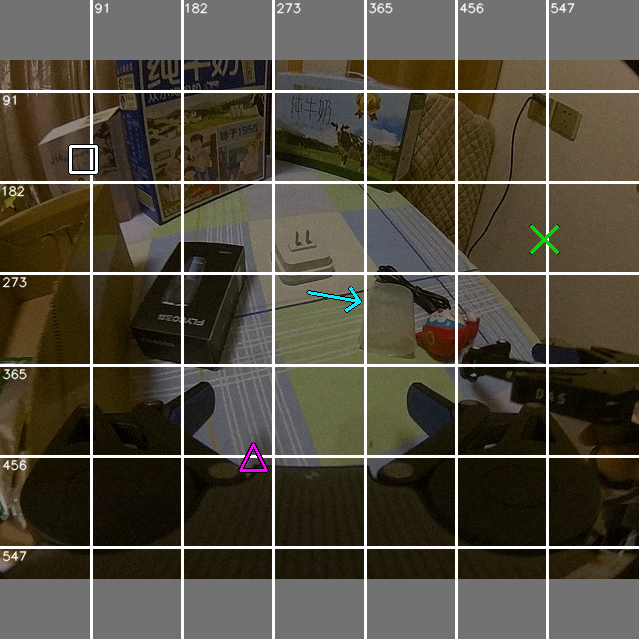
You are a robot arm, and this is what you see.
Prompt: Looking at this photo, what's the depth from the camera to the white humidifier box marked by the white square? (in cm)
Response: ~28.9 cm

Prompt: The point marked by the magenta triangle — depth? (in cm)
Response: ~20.6 cm

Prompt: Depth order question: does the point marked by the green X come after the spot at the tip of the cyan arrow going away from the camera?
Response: yes

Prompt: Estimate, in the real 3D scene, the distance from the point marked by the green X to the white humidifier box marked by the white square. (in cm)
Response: ~104.2 cm

